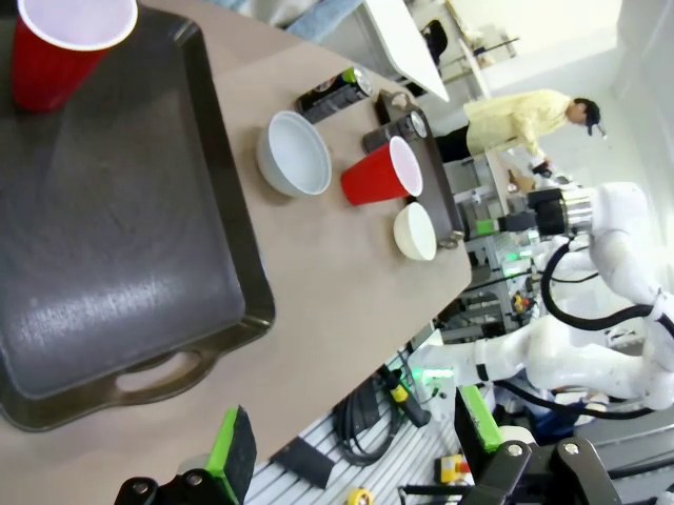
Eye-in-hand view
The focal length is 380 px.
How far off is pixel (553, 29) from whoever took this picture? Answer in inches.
Depth: 125.8 in.
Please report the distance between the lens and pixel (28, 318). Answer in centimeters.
Pixel (28, 318) sits about 21.6 cm away.
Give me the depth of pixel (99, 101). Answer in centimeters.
The depth is 29.0 cm.
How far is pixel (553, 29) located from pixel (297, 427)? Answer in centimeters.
It comes to 469.7 cm.
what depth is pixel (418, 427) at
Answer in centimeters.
Around 82.2 cm.
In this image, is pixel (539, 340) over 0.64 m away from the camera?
yep
